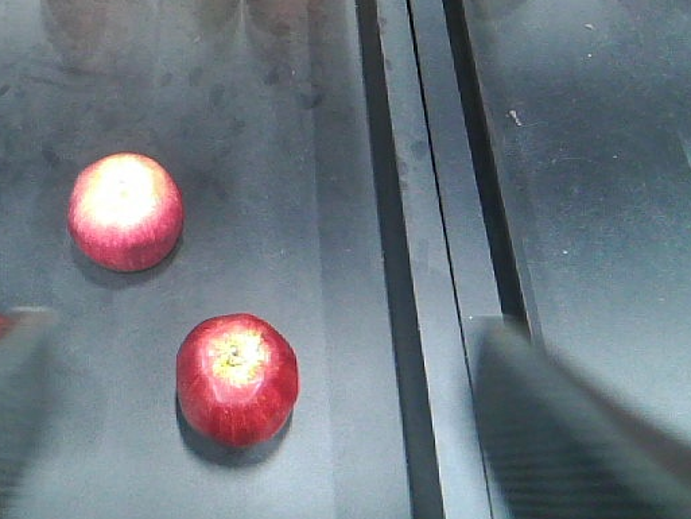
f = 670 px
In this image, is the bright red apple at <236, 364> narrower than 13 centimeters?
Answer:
Yes
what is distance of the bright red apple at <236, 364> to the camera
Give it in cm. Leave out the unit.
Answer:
37.5
